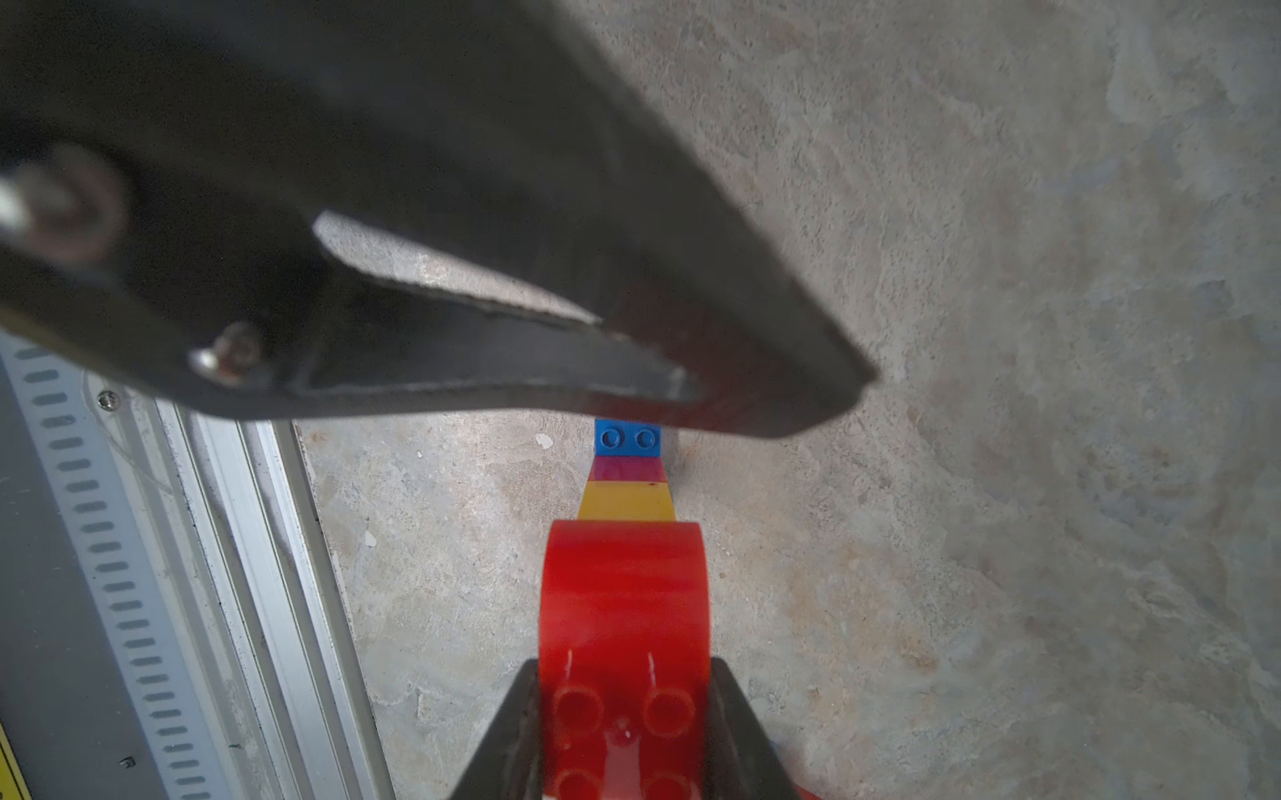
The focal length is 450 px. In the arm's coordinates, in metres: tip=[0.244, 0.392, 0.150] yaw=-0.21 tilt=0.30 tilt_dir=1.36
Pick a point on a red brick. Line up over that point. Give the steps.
Red brick: pixel (624, 596)
Where the gripper would land: (624, 679)
Error right in the picture ≈ 0.000 m
Error up in the picture ≈ 0.023 m
Picture right, in the arm's axes = (cos(yaw), sin(yaw)) = (cos(-0.21), sin(-0.21)) = (0.978, -0.208)
Picture up, in the arm's axes = (-sin(yaw), cos(yaw)) = (0.208, 0.978)
Move = error right · picture right + error up · picture up = 0.000 · (0.978, -0.208) + 0.023 · (0.208, 0.978) = (0.005, 0.022) m
New position = tip + move = (0.244, 0.392) + (0.005, 0.022) = (0.249, 0.414) m
Distance to move = √(0.005² + 0.022²) = 0.023 m
Lined up to begin with (within 0.02 m)? 0.023 ≥ 0.02, so no
